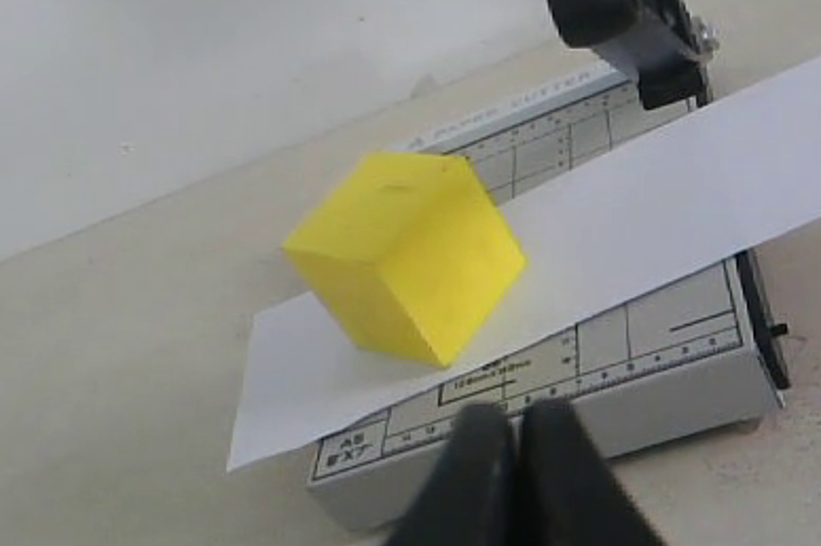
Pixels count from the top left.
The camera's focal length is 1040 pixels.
Prompt: Quick check: width of the cube (inches)?
Response: 3.3

Prompt: For this image, determine the depth of the cube. In inches, please.
Response: 15.5

